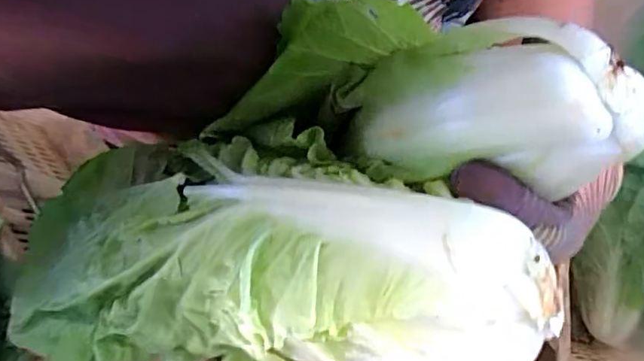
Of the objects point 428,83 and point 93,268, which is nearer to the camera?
point 428,83

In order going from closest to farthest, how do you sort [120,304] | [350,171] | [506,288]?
1. [506,288]
2. [350,171]
3. [120,304]

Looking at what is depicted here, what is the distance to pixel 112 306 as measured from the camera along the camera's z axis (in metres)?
0.231

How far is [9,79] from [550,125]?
0.632 feet

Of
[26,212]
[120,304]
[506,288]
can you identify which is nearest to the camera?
[506,288]

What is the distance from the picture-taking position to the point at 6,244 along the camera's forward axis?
53.0 centimetres

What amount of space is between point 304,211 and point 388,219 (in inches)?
1.19

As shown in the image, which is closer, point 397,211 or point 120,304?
point 397,211

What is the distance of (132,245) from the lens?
22.4 centimetres

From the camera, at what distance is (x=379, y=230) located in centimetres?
18.1

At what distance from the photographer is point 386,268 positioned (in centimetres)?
17.4

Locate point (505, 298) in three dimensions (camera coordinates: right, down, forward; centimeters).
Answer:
(5.4, 3.4, 16.2)

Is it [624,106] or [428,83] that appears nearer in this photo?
[624,106]

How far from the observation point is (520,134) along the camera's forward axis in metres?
0.182

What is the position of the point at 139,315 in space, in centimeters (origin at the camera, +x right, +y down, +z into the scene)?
(-6.9, 5.1, 22.5)

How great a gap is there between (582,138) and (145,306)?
0.170 meters

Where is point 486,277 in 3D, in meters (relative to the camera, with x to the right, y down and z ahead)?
(0.049, 0.028, 0.163)

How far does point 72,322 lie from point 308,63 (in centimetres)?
14.9

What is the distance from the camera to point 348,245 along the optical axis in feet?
0.596

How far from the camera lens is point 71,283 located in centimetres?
23.7

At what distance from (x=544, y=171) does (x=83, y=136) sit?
86.7 centimetres

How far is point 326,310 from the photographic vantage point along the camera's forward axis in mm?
179

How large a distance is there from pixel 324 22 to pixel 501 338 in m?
0.137
